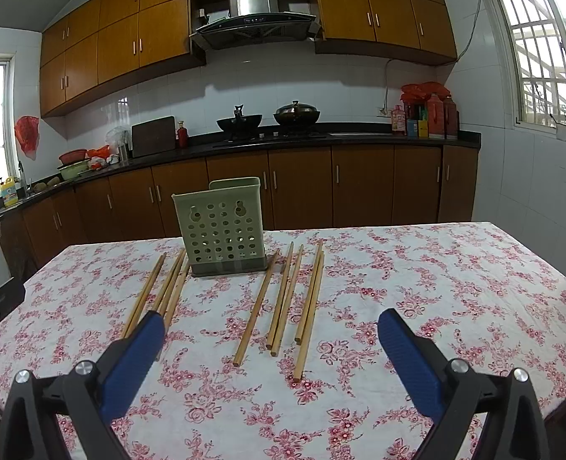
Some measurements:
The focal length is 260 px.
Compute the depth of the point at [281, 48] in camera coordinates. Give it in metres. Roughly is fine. Roughly 1.71m.
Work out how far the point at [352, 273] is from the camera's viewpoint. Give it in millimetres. Roughly 400mm.
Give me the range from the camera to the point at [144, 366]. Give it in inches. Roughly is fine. Roughly 3in.
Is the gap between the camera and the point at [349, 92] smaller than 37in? No.
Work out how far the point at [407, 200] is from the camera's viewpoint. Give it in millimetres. Roughly 1600mm.
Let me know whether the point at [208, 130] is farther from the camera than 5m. No.
